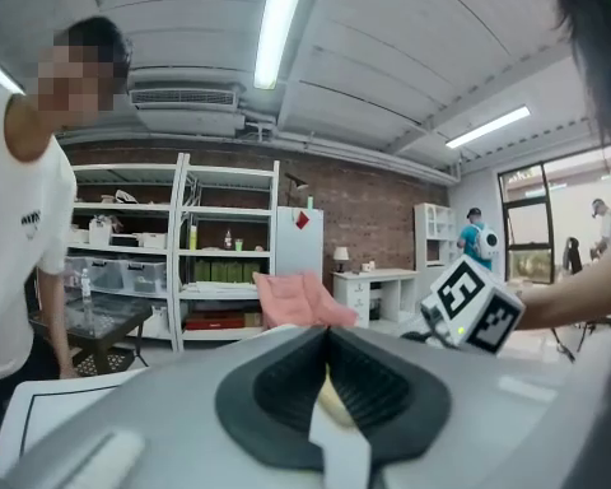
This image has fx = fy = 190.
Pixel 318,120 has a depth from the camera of 2.5 m.
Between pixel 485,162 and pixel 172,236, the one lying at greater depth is pixel 485,162.
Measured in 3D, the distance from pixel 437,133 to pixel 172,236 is 4.0 m.
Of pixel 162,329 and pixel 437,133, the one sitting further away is pixel 437,133.
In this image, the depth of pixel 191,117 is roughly 2.0 m.
